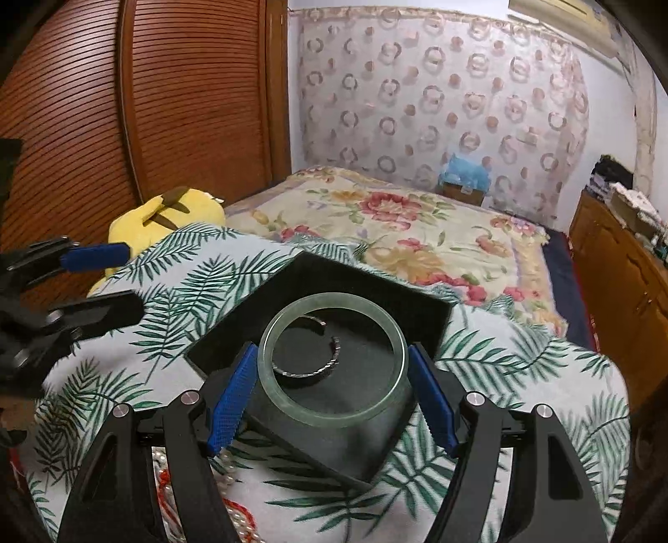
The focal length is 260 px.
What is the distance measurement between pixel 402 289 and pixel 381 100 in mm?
1965

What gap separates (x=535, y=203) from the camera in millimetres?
1399

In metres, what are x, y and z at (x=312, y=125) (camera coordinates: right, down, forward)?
(-0.174, -1.333, 1.908)

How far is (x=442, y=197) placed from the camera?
1150mm

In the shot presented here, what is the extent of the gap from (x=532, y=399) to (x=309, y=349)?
0.643 ft

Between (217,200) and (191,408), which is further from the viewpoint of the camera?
(217,200)

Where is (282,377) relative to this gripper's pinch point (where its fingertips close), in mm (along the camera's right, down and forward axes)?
(-38, 34, 50)

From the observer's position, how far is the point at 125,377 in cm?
16.9

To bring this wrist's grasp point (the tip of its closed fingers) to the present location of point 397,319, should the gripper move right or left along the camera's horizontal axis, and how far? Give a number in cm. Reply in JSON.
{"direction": "right", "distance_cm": 4.7}

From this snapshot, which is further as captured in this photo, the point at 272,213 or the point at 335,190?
the point at 335,190

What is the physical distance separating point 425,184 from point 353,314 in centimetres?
192.2

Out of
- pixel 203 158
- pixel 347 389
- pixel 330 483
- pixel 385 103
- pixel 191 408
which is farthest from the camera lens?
pixel 385 103

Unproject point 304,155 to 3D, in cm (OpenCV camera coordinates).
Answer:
(-26.0, -114.9, 212.6)

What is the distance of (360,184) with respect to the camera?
1237 millimetres

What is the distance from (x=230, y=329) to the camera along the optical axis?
162 millimetres

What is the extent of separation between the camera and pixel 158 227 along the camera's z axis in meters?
0.546

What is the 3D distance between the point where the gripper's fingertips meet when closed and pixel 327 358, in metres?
0.070

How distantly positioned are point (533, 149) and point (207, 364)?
208.4 cm

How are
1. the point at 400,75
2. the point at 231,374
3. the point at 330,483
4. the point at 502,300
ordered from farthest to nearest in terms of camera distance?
the point at 400,75
the point at 502,300
the point at 330,483
the point at 231,374

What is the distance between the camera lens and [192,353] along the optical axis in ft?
0.445

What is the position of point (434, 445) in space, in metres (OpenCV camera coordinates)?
(0.068, 0.110, 0.138)

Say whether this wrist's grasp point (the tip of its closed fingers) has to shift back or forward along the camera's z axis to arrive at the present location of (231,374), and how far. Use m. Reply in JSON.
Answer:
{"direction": "back", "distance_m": 0.042}

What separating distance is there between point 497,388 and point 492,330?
0.059 meters

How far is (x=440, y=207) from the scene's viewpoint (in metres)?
1.071

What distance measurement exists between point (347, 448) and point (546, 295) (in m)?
0.852

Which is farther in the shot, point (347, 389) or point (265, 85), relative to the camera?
point (265, 85)

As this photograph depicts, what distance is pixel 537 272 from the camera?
0.726 m
